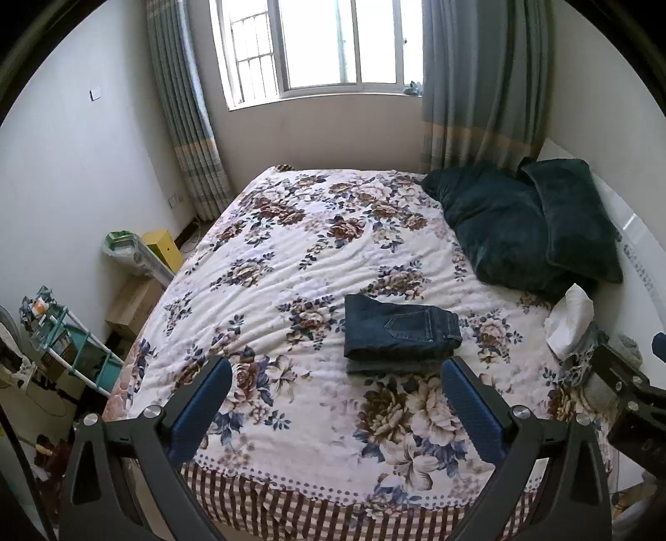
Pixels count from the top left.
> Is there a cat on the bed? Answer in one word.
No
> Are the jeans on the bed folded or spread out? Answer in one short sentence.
The jeans are folded.
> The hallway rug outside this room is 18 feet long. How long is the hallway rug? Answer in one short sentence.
The hallway rug is 18 feet long.
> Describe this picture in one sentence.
A robot's grippers reach toward a bed with a flowery cover, with folded jeans and dark pillows or bedding on it, in a bedroom with a bright window and grey curtains.
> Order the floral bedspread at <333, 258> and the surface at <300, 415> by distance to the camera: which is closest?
The surface at <300, 415>.
